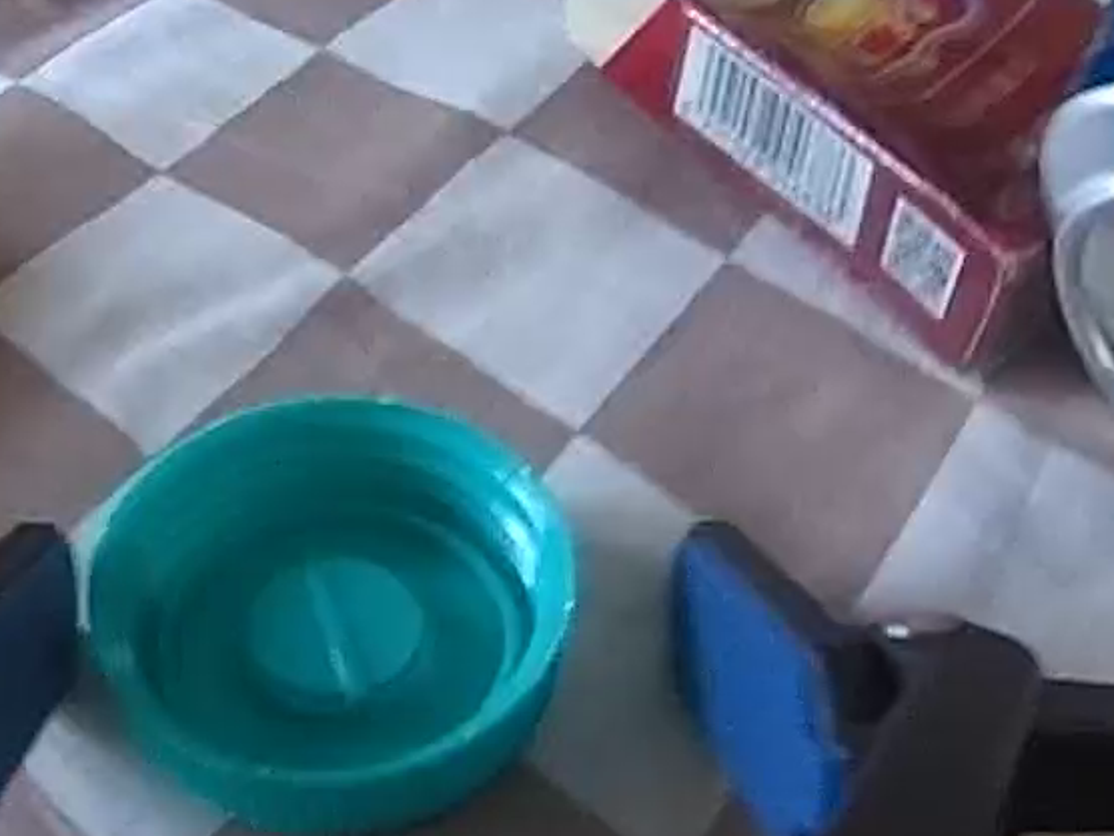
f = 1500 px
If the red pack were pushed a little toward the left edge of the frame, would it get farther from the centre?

No.

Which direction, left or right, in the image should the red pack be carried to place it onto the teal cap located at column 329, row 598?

Left.

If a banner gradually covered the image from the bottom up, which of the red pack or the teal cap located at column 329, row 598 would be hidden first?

The teal cap.

